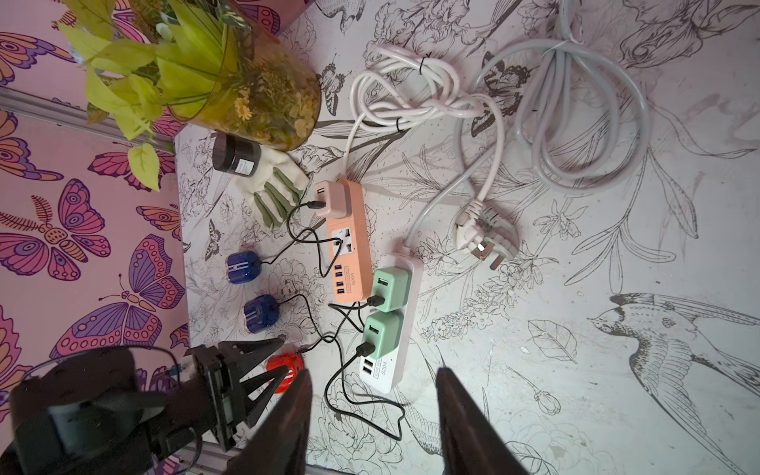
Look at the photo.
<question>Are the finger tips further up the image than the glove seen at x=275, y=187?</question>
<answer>no</answer>
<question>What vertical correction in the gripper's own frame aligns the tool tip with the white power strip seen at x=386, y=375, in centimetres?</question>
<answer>20.5 centimeters down</answer>
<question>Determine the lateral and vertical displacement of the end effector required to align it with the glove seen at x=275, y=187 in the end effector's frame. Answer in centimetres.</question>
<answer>17.9 centimeters left and 5.8 centimeters down</answer>
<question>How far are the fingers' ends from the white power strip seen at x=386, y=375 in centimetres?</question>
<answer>about 26.0 centimeters</answer>
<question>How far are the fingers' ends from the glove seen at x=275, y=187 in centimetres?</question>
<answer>about 44.2 centimeters</answer>
